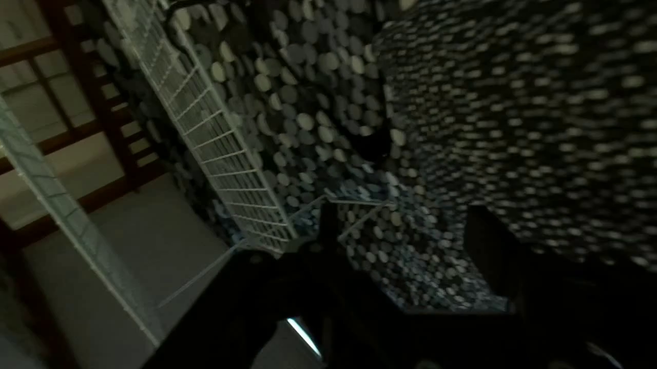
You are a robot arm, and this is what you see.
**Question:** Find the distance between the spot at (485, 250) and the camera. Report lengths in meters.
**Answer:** 0.146 meters

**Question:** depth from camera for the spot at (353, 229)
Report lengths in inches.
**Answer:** 26.8 inches

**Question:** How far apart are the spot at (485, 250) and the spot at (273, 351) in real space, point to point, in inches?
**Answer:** 51.9 inches

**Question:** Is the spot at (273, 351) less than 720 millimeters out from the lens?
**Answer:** No

